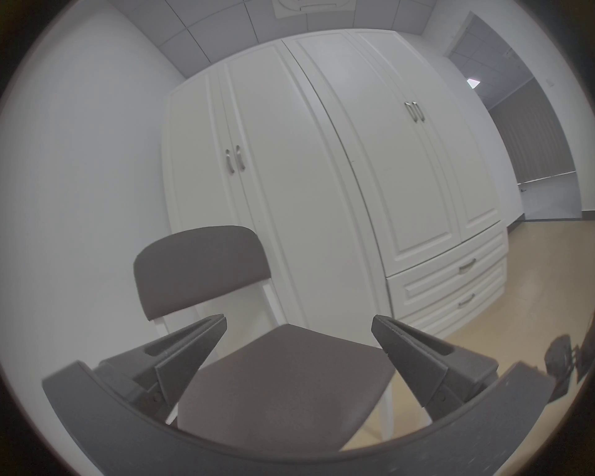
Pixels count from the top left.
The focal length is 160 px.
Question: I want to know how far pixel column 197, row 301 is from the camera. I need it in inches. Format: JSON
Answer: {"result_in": 14}

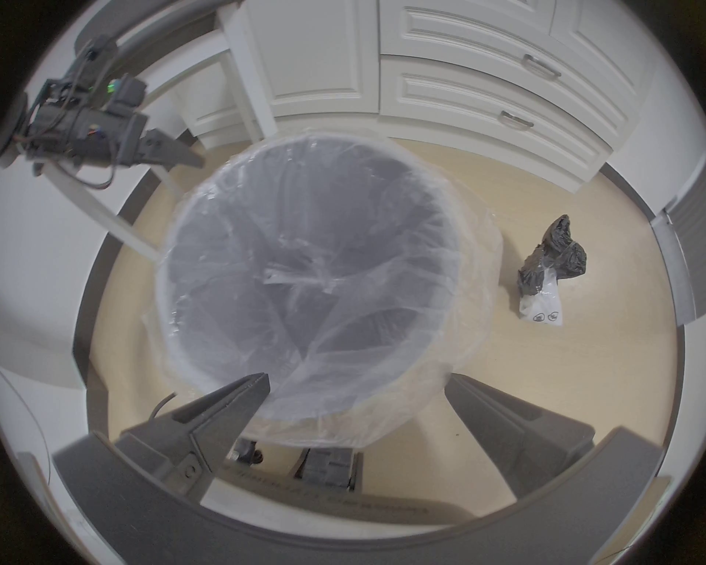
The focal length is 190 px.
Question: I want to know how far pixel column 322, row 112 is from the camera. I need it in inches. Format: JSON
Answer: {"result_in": 19}

